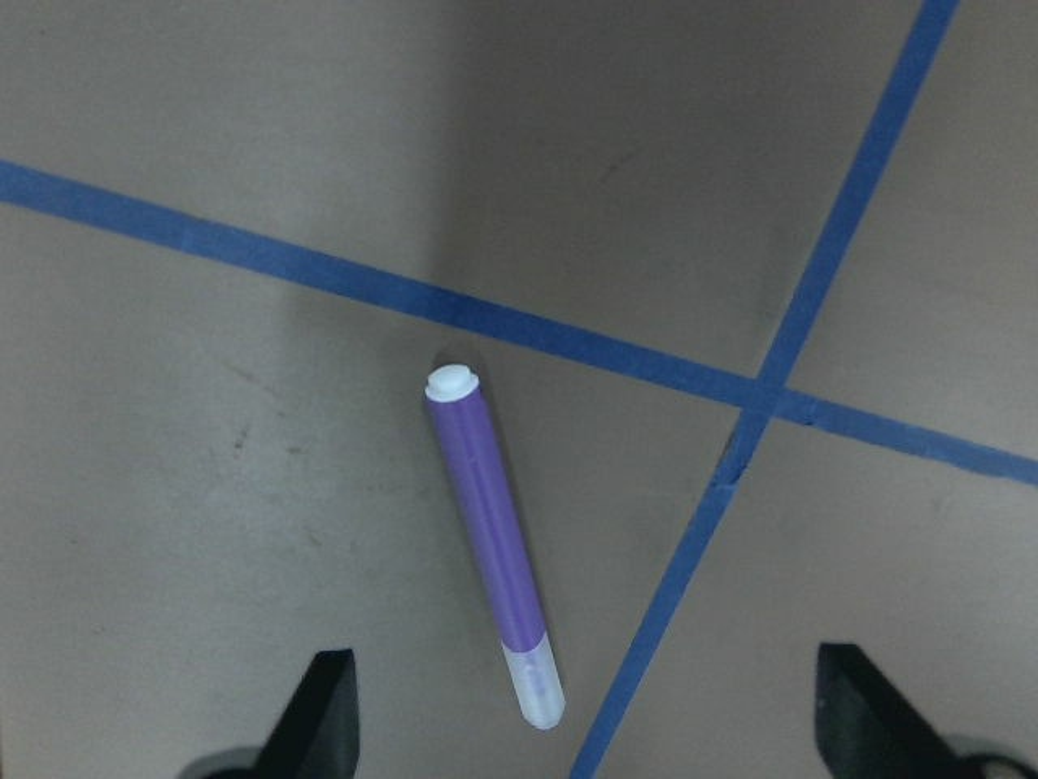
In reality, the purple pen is 0.016 meters wide.
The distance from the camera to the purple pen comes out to 0.213 meters.
